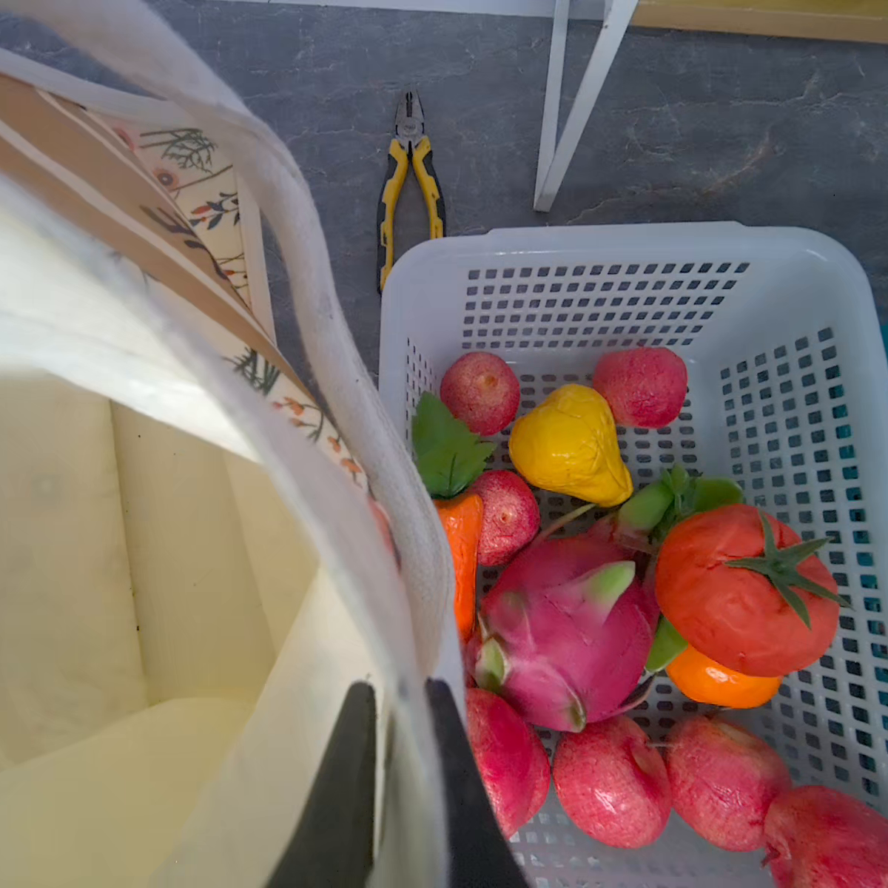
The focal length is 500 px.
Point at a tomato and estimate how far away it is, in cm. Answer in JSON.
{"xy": [744, 593], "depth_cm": 22.8}
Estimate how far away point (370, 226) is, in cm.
41.5
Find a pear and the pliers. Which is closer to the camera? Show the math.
Pear: pixel (568, 446), depth: about 29.7 cm
Pliers: pixel (409, 129), depth: about 41.2 cm
Comparison: 29.7 < 41.2
Answer: pear
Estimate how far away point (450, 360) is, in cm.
36.4
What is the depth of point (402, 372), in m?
0.281
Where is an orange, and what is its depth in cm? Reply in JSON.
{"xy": [714, 681], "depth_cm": 27.5}
